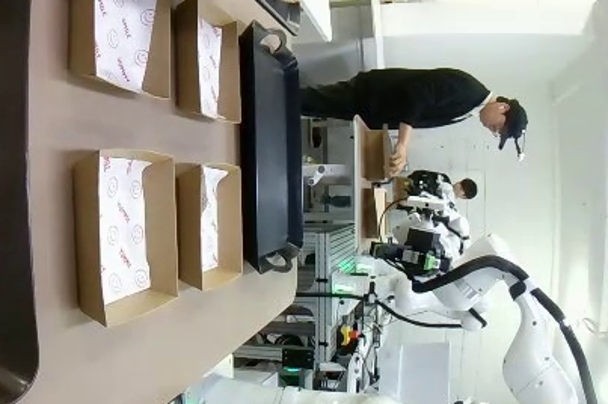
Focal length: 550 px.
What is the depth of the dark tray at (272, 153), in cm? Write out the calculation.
Physical span ≈ 41.8 cm
Opposite edges: (267, 30), (274, 270)
Span in the image = √((274 − 267)² + (270 − 30)²) = 240 px
Depth = focal length × physical span / span in the image = 550 × 41.8 / 240 = 95.8 cm
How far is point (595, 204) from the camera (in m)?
3.104
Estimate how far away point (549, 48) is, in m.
3.044
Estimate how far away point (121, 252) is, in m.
0.500
